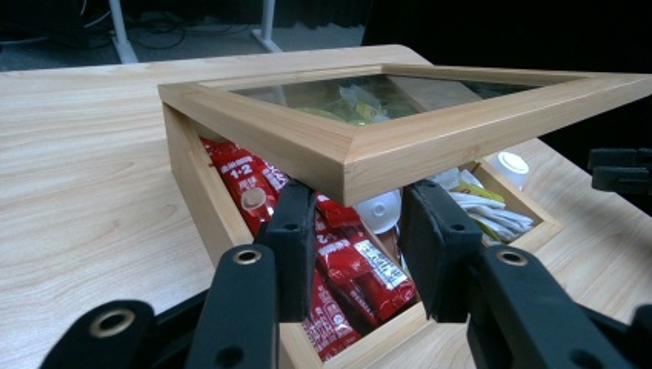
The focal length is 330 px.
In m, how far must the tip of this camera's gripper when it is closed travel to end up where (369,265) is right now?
0.087

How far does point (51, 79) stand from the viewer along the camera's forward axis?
0.352 m

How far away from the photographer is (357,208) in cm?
22.0

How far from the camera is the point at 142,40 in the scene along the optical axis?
1.671m

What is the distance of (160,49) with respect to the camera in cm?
165.1

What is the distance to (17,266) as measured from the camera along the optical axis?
0.217 meters

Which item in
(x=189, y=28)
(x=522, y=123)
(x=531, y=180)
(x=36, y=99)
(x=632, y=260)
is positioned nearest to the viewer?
(x=522, y=123)

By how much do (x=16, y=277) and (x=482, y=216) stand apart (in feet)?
1.038

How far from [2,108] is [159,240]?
21.4 centimetres

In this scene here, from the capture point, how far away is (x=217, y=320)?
53 millimetres

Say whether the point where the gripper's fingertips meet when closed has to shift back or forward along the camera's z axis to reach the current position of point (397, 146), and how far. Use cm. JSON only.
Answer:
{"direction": "back", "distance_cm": 2.8}

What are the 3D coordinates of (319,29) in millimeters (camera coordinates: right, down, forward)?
(-48, -1045, 2243)

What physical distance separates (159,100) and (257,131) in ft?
1.006

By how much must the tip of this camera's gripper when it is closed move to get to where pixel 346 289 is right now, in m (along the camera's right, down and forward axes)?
(0.002, 0.052, 0.077)

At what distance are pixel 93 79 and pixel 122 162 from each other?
0.142 metres

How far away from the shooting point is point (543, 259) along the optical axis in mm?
331

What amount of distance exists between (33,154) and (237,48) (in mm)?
1736

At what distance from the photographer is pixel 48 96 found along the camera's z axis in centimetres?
33.3

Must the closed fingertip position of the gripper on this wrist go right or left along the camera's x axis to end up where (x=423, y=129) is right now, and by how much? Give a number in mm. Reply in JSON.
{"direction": "right", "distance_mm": 19}

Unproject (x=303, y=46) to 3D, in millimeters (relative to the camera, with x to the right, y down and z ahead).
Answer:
(-136, -836, 2017)

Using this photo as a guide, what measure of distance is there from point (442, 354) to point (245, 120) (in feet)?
0.715

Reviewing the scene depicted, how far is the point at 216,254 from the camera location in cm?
23.0

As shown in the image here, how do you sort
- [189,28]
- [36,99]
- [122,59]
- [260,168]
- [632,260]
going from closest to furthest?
1. [260,168]
2. [36,99]
3. [632,260]
4. [122,59]
5. [189,28]

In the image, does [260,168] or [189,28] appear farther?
[189,28]

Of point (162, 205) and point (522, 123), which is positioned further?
point (162, 205)

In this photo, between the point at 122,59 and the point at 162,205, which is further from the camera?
the point at 122,59

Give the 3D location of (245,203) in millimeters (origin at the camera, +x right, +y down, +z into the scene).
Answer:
(-49, 11, 202)
